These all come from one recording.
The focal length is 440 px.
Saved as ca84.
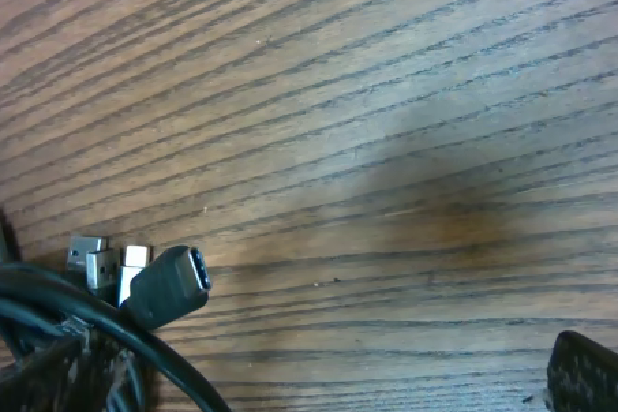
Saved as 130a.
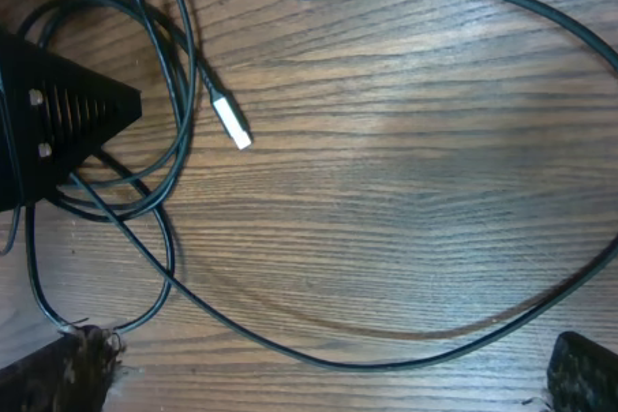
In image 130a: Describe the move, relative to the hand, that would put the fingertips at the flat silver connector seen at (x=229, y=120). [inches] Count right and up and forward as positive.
(-2.3, 0.3, 6.2)
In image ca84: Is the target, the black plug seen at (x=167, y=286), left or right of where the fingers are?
left
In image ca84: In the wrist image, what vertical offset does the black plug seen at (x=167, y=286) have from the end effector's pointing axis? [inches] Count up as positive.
0.7
